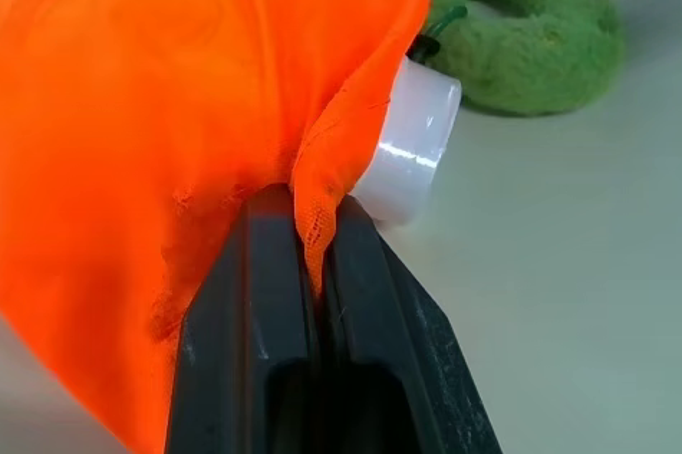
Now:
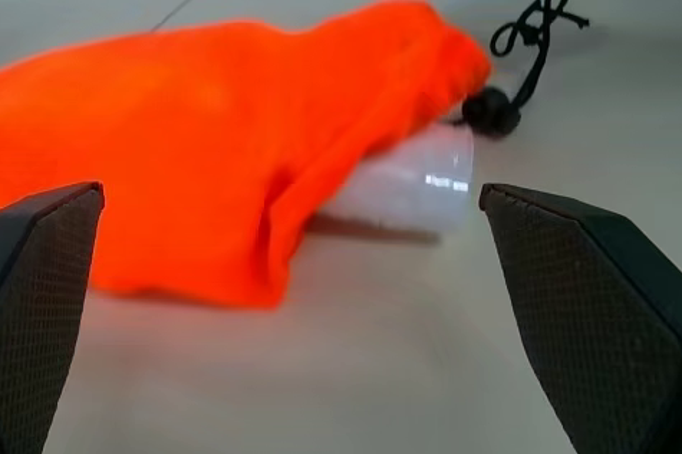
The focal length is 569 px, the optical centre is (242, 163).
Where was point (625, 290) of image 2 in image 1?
on the gripper
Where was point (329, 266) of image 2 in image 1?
hidden
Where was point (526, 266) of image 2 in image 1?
on the gripper
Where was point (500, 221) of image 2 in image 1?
on the gripper
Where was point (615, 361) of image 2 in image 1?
on the gripper
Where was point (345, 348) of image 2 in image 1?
hidden
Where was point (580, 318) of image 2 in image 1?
on the gripper
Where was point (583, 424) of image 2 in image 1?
on the gripper
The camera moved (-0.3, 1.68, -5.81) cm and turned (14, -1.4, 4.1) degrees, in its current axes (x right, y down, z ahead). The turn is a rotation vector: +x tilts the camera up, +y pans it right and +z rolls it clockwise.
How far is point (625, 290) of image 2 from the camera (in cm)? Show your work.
Match in image 1: it moves with the camera, so can't triangulate
Depth ≈ 6.6 cm
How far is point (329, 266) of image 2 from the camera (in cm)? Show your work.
Match in image 1: hidden, so can't triangulate
Depth ≈ 17.7 cm
